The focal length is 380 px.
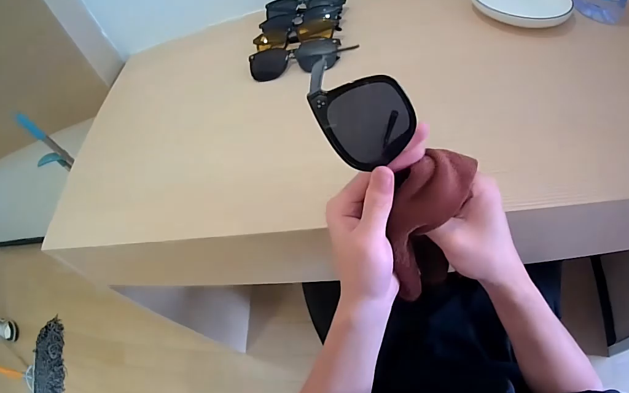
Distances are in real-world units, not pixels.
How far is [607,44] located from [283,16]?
545 millimetres

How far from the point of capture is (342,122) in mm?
315

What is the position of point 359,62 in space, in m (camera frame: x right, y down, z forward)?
(0.061, -0.189, 0.508)

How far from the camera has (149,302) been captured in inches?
32.52

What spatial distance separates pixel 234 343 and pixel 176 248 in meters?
0.584

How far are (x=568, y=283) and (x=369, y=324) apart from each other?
3.588 ft

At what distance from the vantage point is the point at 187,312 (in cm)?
87.3

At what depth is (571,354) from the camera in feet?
0.912

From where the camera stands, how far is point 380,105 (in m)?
0.317

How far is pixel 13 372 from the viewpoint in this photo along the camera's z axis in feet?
3.812

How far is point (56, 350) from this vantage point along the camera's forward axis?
123.8 cm

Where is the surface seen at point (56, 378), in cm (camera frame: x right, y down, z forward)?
(-110.3, 73.9, 117.0)

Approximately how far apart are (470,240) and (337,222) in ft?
0.334

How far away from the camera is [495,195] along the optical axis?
10.34 inches

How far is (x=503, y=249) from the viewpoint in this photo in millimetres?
265

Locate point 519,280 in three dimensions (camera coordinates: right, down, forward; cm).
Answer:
(16.5, 6.7, 26.8)
